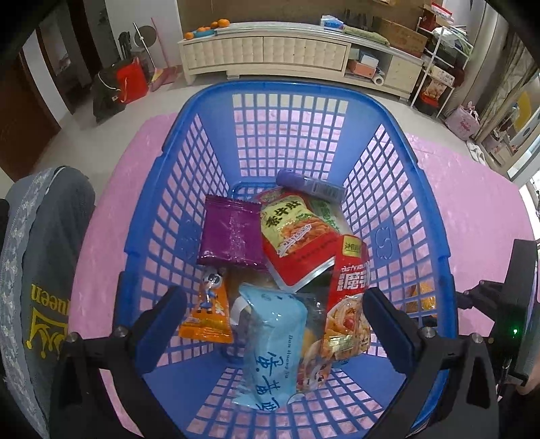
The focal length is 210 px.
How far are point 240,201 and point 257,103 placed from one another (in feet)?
0.32

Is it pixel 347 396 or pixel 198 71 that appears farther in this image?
pixel 198 71

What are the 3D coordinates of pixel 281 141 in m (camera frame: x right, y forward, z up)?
(0.009, 0.211, 0.091)

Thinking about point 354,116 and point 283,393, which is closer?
point 283,393

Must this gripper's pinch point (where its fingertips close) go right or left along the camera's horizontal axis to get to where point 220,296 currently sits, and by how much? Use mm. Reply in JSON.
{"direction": "left", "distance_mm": 38}

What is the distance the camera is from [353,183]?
0.688 feet

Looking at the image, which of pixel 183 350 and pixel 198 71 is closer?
pixel 183 350

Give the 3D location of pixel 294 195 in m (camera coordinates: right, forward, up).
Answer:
(0.022, 0.219, 0.033)

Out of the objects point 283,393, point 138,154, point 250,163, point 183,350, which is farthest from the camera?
point 138,154

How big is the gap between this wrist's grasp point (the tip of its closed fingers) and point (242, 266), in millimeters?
32

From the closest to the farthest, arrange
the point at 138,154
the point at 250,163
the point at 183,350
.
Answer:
the point at 183,350 < the point at 250,163 < the point at 138,154

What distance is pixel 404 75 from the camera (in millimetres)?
965

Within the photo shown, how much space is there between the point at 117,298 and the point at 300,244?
129 mm

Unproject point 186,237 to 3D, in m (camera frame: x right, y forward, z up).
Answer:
(-0.067, 0.151, -0.009)

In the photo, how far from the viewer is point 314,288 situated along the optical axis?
0.443 feet

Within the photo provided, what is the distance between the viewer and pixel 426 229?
10.2 cm

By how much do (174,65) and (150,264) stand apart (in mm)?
1992

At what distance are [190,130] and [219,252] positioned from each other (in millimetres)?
98

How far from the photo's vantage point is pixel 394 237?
5.52 inches

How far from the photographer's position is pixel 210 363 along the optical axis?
14.6cm

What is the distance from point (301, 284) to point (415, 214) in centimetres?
9.5

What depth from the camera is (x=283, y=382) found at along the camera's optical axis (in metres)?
0.10

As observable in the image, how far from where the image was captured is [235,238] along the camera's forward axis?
0.16 meters

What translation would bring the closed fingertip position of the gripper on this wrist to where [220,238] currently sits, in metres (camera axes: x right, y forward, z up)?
(-0.041, 0.027, 0.025)

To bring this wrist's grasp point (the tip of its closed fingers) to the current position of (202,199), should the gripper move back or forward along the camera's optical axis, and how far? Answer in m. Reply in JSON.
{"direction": "forward", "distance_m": 0.049}

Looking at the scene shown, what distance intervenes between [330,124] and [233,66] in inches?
53.85

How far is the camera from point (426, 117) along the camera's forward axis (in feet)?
3.70
